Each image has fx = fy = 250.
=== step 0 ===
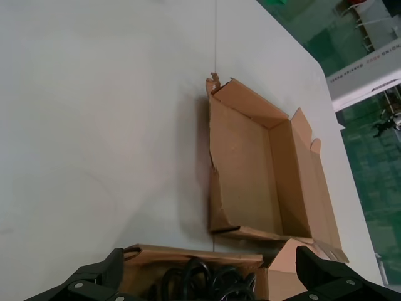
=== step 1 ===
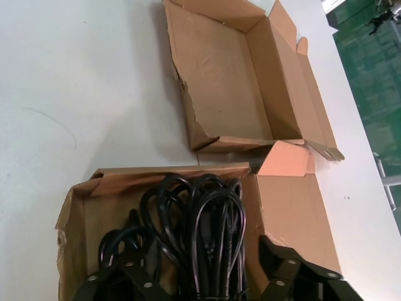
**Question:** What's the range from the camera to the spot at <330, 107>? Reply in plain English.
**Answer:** About 0.570 m from the camera.

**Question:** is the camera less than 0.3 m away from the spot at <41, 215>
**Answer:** Yes.

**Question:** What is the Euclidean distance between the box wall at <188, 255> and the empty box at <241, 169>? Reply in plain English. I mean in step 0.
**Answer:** ~0.207 m

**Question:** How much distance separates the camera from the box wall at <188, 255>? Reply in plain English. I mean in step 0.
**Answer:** About 0.237 m from the camera.

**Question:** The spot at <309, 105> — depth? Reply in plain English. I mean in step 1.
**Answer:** Somewhere near 0.497 m.

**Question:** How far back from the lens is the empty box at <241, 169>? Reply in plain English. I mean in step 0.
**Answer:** Roughly 0.416 m from the viewpoint.

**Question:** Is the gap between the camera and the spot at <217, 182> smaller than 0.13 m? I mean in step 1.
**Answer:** No.

